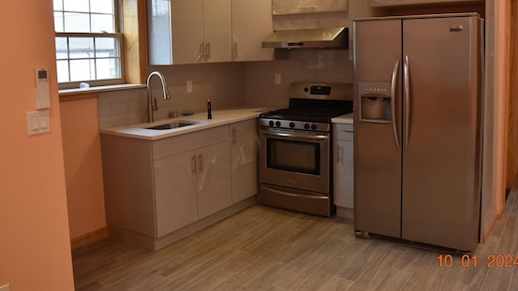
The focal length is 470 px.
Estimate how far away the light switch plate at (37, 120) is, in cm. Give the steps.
Edges: (38, 110), (38, 134)
True size ≈ 12.3 cm
Size in the image = 134 − 110 = 24 px
Depth = focal length × true size / size in the image = 470 × 12.3 / 24 = 240.9 cm
